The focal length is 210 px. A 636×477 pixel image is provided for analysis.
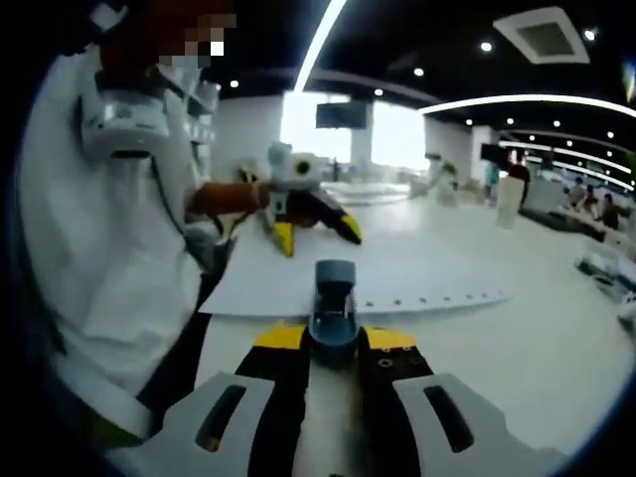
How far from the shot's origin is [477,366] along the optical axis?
0.091 meters

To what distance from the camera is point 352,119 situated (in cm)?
221.1

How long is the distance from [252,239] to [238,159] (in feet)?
14.598

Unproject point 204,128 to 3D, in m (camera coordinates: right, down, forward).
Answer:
(-2.138, -1.743, 2.836)

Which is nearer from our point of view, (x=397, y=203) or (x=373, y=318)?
(x=373, y=318)

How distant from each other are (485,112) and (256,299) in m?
6.247

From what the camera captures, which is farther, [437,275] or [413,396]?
[437,275]

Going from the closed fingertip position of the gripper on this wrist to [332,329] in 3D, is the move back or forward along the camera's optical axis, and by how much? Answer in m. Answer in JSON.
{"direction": "back", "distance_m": 0.020}

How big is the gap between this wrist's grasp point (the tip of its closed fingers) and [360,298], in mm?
50

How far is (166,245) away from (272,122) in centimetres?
453.7

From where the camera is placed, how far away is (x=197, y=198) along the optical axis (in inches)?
16.71

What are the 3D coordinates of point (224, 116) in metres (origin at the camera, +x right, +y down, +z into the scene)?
(-2.307, -2.496, 3.718)

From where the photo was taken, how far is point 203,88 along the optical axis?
8.259 feet

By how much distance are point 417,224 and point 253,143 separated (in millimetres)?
4471

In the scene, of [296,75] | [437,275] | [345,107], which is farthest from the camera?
[296,75]

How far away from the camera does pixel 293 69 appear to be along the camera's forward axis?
10.364ft

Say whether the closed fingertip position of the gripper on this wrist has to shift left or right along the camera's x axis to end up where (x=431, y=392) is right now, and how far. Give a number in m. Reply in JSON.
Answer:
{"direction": "right", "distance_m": 0.021}

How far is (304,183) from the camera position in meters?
0.331

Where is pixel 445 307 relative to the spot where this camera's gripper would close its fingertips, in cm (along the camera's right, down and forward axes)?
(9.0, 1.2, 2.9)

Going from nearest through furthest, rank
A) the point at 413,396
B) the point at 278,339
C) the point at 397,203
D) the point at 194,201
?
the point at 413,396 < the point at 278,339 < the point at 194,201 < the point at 397,203

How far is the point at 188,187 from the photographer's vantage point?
0.392 meters

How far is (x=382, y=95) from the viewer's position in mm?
4263

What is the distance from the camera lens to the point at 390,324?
143mm

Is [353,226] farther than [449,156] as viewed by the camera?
No

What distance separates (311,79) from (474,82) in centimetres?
345.8

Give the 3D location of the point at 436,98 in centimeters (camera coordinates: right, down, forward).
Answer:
(259.1, -320.1, 391.0)

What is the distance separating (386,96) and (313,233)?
209.18 inches
